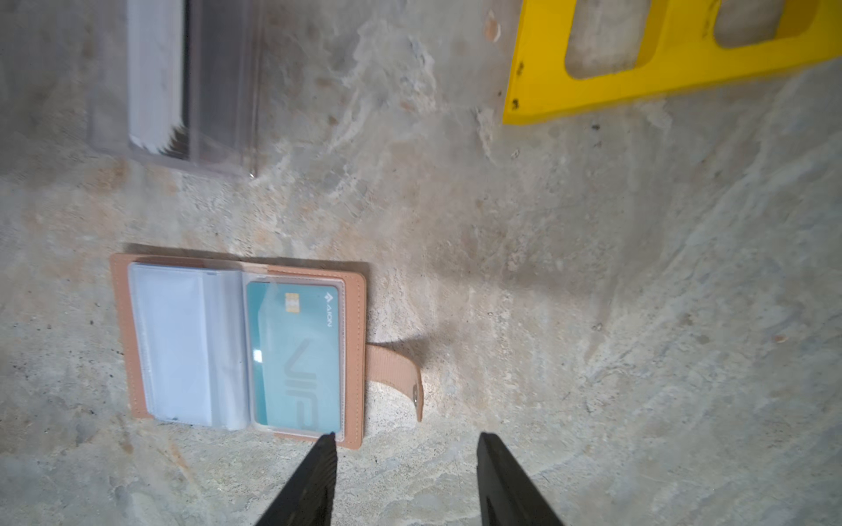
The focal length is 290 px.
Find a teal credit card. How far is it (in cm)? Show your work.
Position in the image: (294, 313)
Edge pixels: (292, 284), (294, 429)
Size in the image = √((294 - 292)² + (429 - 284)²) = 145 px
Actual size ≈ 8.8 cm
Depth = focal length · actual size / size in the image = 290 · 8.8 / 145 = 17.6 cm
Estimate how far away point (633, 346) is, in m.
0.158
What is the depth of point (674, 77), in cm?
12.1
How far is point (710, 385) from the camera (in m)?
0.156
